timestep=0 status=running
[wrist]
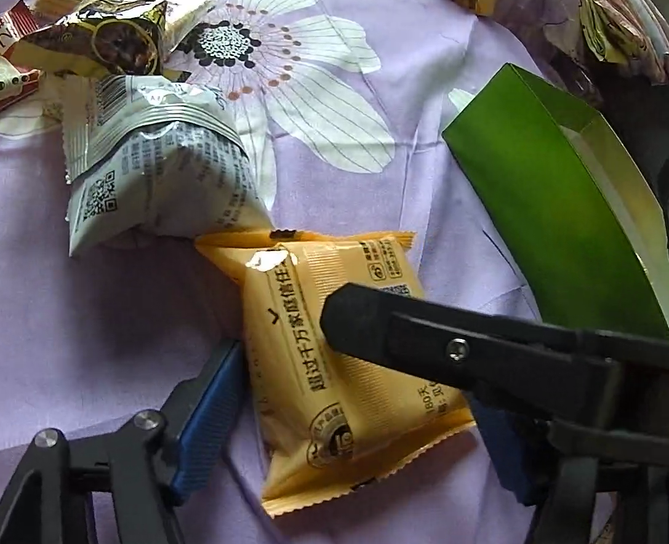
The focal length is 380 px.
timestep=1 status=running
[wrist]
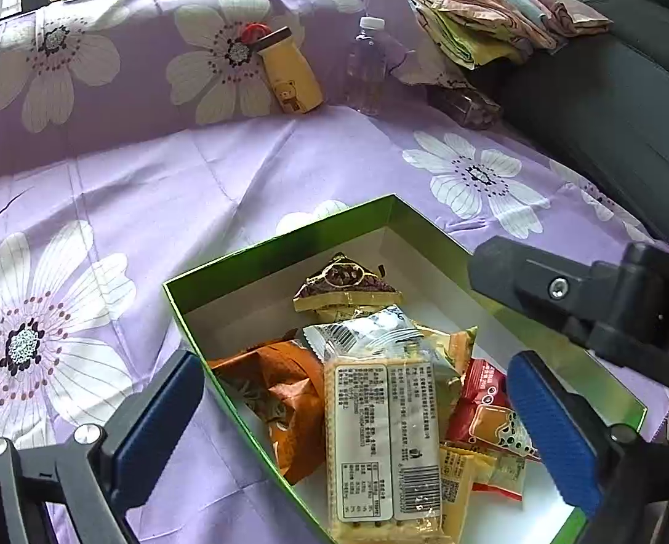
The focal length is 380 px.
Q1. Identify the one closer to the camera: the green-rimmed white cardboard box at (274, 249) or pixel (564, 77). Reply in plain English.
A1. Checking the green-rimmed white cardboard box at (274, 249) against pixel (564, 77), the one with less depth is the green-rimmed white cardboard box at (274, 249).

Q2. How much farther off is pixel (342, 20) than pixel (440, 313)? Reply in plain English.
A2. The depth of pixel (342, 20) minus the depth of pixel (440, 313) comes out to 21.3 centimeters.

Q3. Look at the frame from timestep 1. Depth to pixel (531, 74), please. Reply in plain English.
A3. The estimated depth of pixel (531, 74) from the camera is 68.8 centimeters.

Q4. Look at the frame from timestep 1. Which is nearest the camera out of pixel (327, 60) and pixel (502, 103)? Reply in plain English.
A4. Of pixel (327, 60) and pixel (502, 103), the one in front from the camera's view is pixel (327, 60).

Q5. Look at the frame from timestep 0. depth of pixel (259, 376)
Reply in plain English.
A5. The camera sees pixel (259, 376) at a depth of 10.6 centimeters.

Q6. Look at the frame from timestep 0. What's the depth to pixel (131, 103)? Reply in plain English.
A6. The distance from the camera to pixel (131, 103) is 9.4 centimeters.

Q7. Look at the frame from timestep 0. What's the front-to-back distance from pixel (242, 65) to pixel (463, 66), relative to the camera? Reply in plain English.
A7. How much farther pixel (463, 66) is than pixel (242, 65) from the camera: 12.6 centimeters.

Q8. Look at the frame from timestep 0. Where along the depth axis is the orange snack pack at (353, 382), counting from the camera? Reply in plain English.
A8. In camera coordinates, the orange snack pack at (353, 382) has a depth of 10.3 centimeters.

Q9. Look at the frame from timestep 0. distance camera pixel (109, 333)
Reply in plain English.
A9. Pixel (109, 333) is at a depth of 10.3 centimeters.

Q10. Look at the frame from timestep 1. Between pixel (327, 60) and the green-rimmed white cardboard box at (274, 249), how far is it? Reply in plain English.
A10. The estimated distance from pixel (327, 60) to the green-rimmed white cardboard box at (274, 249) is 42.9 centimeters.

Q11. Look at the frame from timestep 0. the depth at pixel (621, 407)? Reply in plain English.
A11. The camera sees pixel (621, 407) at a depth of 3.9 centimeters.

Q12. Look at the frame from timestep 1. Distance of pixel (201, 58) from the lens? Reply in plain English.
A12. The depth of pixel (201, 58) is 47.6 centimeters.

